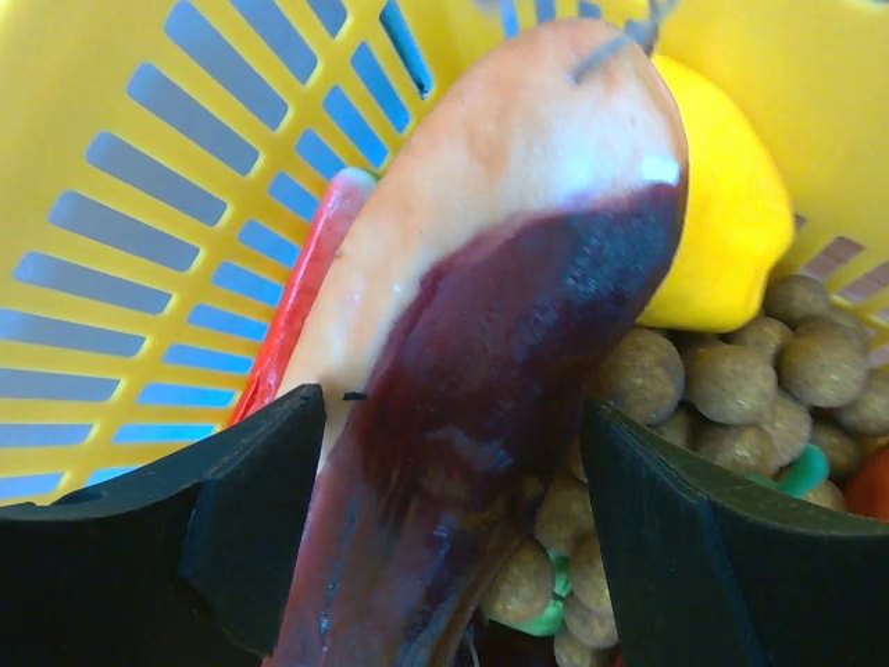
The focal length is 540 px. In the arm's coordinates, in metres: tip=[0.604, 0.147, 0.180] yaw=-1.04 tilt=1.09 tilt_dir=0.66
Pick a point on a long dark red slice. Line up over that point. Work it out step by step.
Long dark red slice: pixel (472, 361)
Going straight down, the gripper lands at: (450, 405)
Error right in the image ≈ 0.011 m
Error up in the image ≈ 0.009 m
Image right, in the arm's axes = (cos(yaw), sin(yaw)) = (cos(-1.04), sin(-1.04)) = (0.506, -0.862)
Image up, in the arm's axes = (-sin(yaw), cos(yaw)) = (0.862, 0.506)
Move = error right * image right + error up * image up = 0.011 * (0.506, -0.862) + 0.009 * (0.862, 0.506) = (0.013, -0.005) m
New position = tip + move = (0.604, 0.147) + (0.013, -0.005) = (0.617, 0.142) m
Distance to move = sqrt(0.013^2 + (-0.005)^2) = 0.014 m
Lined up already (within 0.02 m)? 0.014 < 0.02, so yes
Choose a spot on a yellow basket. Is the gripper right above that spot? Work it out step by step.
Yellow basket: pixel (138, 207)
Going straight down, the gripper lands at: (450, 405)
Error right in the image ≈ -0.069 m
Error up in the image ≈ 0.045 m
Image right, in the arm's axes = (cos(yaw), sin(yaw)) = (cos(-1.04), sin(-1.04)) = (0.506, -0.862)
Image up, in the arm's axes = (-sin(yaw), cos(yaw)) = (0.862, 0.506)
Move = error right * image right + error up * image up = -0.069 * (0.506, -0.862) + 0.045 * (0.862, 0.506) = (0.004, 0.082) m
New position = tip + move = (0.604, 0.147) + (0.004, 0.082) = (0.608, 0.229) m
Distance to move = sqrt(0.004^2 + 0.082^2) = 0.082 m
Lined up (within 0.02 m)? 0.082 >= 0.02, so no
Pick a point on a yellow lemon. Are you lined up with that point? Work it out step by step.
Yellow lemon: pixel (724, 207)
Going straight down, the gripper lands at: (450, 405)
Error right in the image ≈ 0.074 m
Error up in the image ≈ 0.054 m
Image right, in the arm's axes = (cos(yaw), sin(yaw)) = (cos(-1.04), sin(-1.04)) = (0.506, -0.862)
Image up, in the arm's axes = (-sin(yaw), cos(yaw)) = (0.862, 0.506)
Move = error right * image right + error up * image up = 0.074 * (0.506, -0.862) + 0.054 * (0.862, 0.506) = (0.084, -0.036) m
New position = tip + move = (0.604, 0.147) + (0.084, -0.036) = (0.688, 0.111) m
Distance to move = sqrt(0.084^2 + (-0.036)^2) = 0.091 m
Lined up (within 0.02 m)? 0.091 >= 0.02, so no
